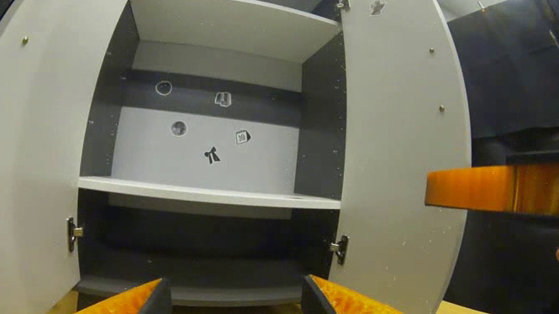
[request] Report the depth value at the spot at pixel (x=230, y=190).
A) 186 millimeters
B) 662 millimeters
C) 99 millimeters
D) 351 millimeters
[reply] B
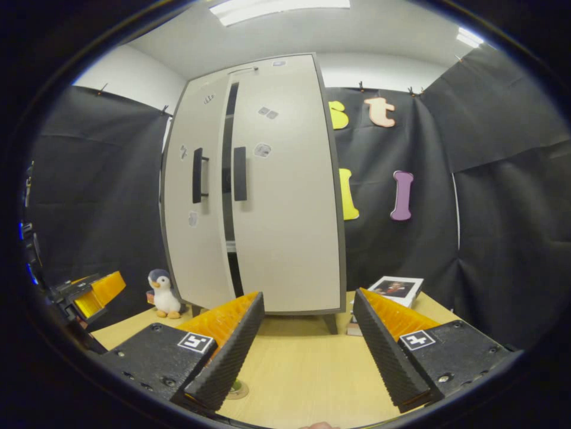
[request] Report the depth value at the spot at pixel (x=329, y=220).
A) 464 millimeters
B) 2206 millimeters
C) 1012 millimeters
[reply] A
